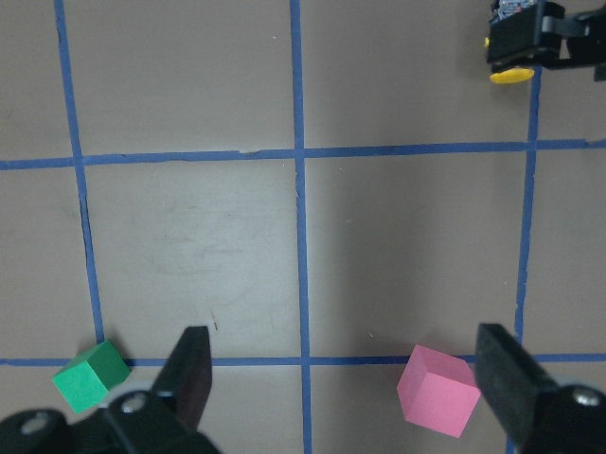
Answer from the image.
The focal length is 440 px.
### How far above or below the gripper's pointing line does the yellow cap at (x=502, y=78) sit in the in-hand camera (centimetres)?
up 12.3 centimeters

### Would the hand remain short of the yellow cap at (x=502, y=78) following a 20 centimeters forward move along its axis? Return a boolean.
true

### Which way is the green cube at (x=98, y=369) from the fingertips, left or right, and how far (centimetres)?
left 24.6 centimeters

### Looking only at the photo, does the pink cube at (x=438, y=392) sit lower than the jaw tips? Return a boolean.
true

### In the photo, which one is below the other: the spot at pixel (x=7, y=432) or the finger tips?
the spot at pixel (x=7, y=432)

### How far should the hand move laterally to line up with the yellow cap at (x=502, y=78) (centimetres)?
right 16.5 centimeters

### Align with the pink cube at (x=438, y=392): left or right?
right

